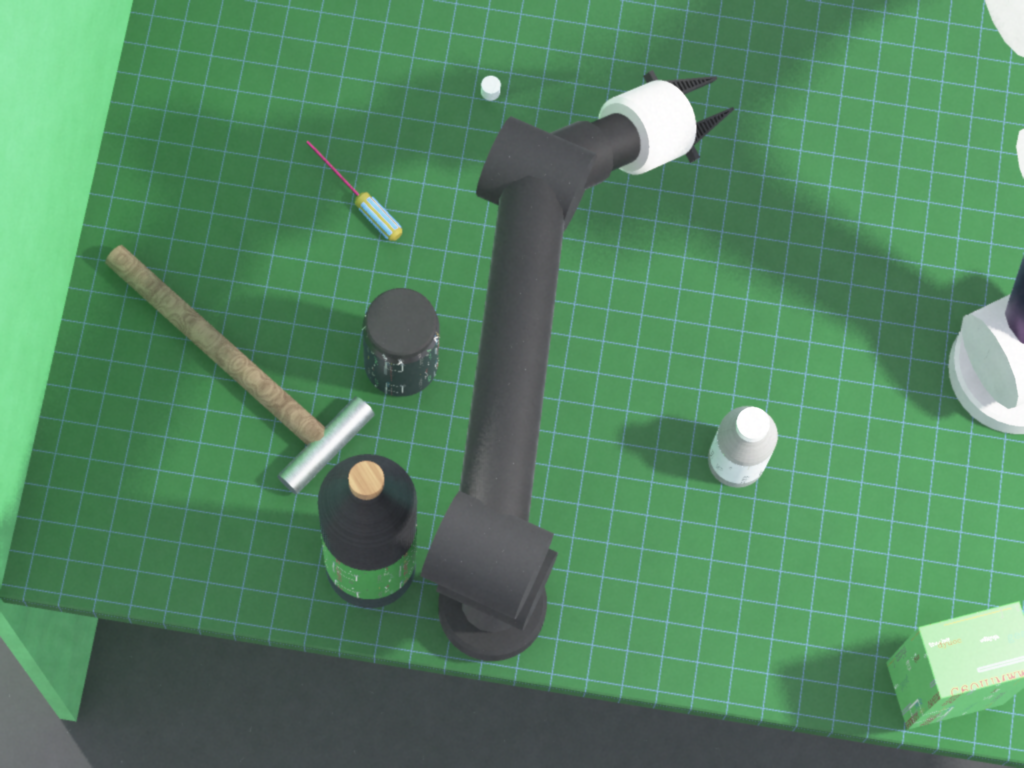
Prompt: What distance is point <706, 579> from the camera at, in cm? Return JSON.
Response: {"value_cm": 248}

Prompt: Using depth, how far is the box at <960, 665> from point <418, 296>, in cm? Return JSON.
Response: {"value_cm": 61}

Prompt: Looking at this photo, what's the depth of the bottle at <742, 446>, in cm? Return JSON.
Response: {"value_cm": 241}

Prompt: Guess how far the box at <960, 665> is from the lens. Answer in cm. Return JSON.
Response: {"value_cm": 230}

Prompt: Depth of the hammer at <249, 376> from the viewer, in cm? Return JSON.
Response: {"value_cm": 250}

